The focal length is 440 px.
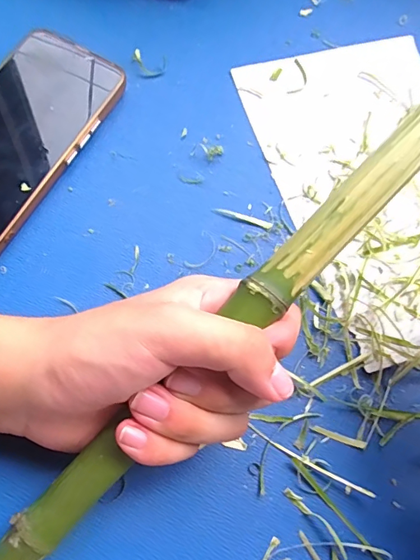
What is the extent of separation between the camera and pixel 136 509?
0.691ft

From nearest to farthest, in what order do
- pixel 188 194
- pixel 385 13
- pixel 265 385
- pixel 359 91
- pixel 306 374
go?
pixel 265 385
pixel 306 374
pixel 188 194
pixel 359 91
pixel 385 13

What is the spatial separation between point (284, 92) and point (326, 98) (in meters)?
0.031

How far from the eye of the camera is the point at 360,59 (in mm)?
356

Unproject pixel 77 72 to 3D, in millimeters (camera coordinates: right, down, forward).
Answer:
(-89, -134, 301)

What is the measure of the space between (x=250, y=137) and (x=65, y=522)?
26.2 cm

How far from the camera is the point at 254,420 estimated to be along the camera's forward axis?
24.0cm

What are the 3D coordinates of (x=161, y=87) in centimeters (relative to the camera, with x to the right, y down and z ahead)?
(-3.6, -13.2, 32.6)

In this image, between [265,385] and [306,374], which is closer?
[265,385]

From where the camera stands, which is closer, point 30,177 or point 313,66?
point 30,177

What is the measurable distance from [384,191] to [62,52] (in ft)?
0.756

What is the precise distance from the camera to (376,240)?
0.977ft

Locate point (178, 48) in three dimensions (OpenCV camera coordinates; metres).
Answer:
(-0.025, -0.164, 0.342)

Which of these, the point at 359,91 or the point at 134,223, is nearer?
the point at 134,223

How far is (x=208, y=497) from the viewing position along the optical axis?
0.721 feet

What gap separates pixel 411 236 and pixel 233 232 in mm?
114

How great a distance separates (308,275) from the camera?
7.73 inches

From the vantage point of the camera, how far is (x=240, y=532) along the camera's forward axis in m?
0.215

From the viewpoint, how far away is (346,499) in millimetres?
230

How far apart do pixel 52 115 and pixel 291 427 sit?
0.785ft

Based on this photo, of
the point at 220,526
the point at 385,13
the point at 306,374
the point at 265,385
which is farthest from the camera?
the point at 385,13

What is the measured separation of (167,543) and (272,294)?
0.448ft

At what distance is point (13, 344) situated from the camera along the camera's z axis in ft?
0.558
